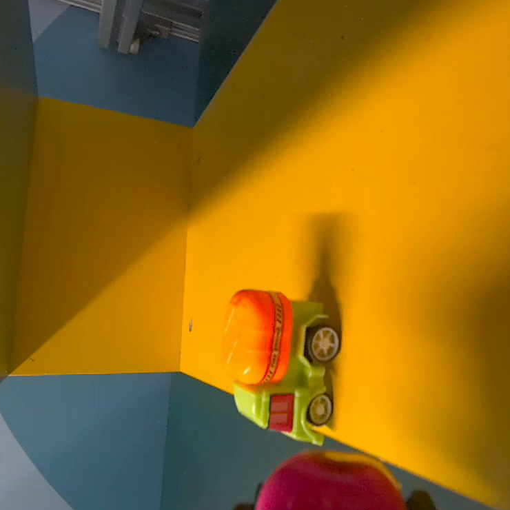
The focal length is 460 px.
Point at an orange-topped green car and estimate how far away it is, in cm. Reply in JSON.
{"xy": [278, 342], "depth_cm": 15.4}
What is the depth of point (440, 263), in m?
0.120
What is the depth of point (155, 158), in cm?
39.6
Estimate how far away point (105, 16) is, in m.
0.436
